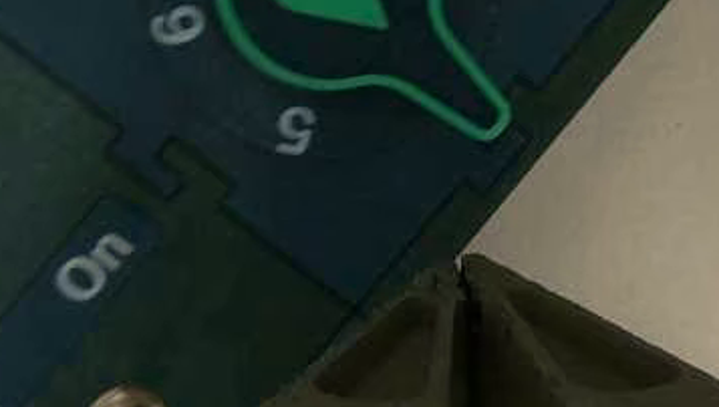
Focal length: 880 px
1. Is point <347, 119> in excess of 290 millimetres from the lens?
nope
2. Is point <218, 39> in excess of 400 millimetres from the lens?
nope
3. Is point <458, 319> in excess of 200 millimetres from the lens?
nope
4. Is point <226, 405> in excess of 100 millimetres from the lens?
yep
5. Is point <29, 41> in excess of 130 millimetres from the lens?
yep
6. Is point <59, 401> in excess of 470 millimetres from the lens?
nope
